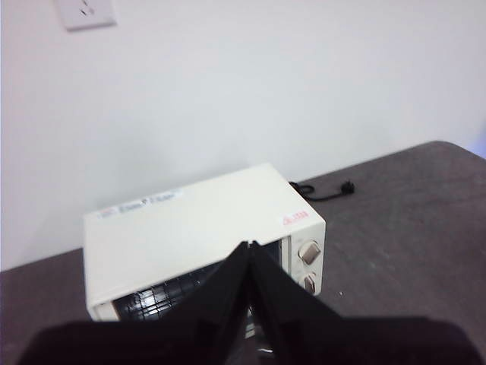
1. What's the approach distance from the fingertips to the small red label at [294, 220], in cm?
About 38.4 cm, forward only.
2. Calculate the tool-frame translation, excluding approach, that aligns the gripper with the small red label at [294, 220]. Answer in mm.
Move the gripper 71 mm right and 176 mm down.
